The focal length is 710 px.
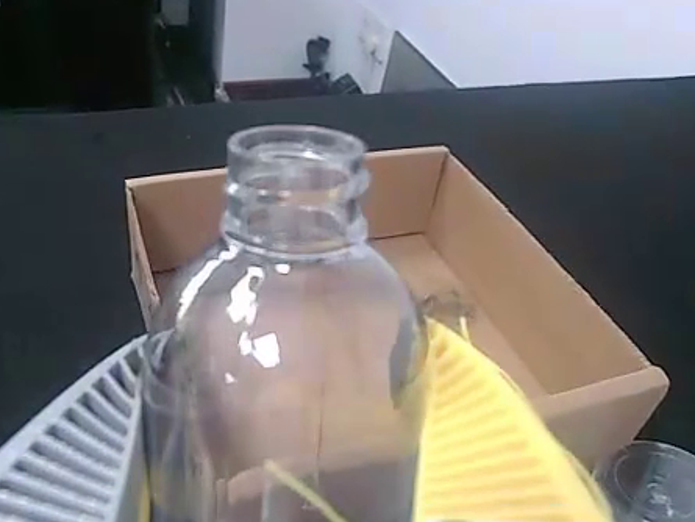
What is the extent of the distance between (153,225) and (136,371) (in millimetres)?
210

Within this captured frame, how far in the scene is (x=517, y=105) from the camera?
50.6cm

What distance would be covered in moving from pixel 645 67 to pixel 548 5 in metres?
0.19

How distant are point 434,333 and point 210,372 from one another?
4.1 centimetres

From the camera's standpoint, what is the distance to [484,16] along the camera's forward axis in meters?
1.14

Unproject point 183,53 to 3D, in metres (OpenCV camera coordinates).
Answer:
(-0.448, -0.567, 1.898)

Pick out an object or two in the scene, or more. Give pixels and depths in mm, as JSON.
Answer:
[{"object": "cardboard box", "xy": [533, 283], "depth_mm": 310}]

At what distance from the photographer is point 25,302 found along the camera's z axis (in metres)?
0.30

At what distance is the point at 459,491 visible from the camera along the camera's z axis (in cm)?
9.3

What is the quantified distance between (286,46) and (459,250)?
148.8 centimetres

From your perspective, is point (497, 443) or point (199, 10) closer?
point (497, 443)

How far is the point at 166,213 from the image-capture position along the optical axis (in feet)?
1.00

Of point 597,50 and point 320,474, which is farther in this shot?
point 597,50

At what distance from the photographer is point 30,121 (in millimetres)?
405

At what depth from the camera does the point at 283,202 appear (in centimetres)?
9.6

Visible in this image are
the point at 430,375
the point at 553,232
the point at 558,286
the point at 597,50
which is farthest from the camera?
the point at 597,50

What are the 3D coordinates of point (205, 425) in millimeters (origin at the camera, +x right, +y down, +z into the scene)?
(-19, 22, 97)

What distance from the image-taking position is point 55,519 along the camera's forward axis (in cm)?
8.3
